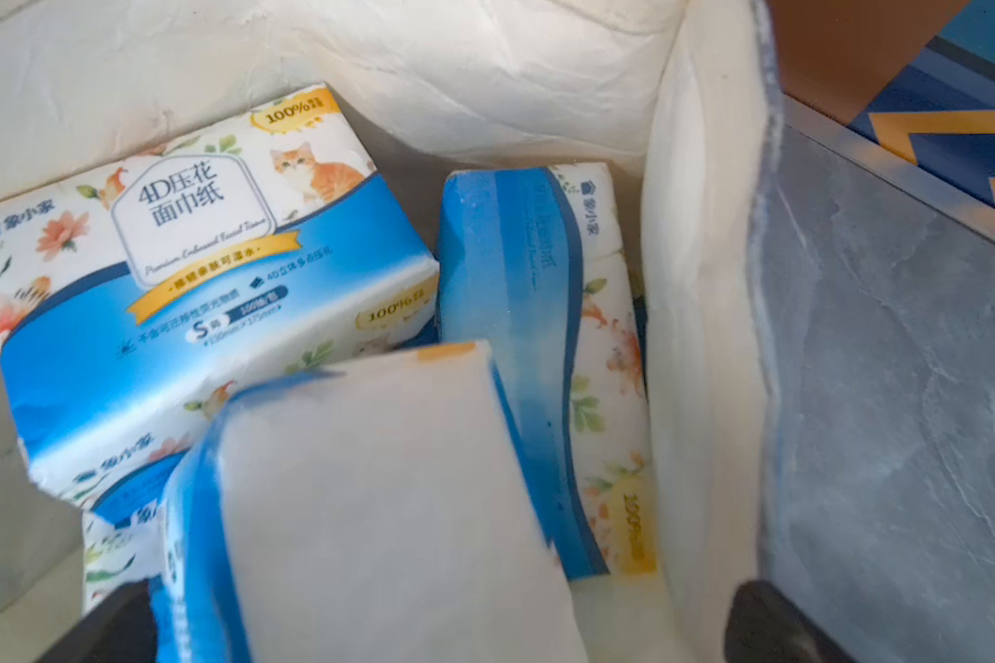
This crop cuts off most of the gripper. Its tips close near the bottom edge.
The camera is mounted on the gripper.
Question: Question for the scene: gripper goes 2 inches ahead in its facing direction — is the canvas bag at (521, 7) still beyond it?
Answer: yes

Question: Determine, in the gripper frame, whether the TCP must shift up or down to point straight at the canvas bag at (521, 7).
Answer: up

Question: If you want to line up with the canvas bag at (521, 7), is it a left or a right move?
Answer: right

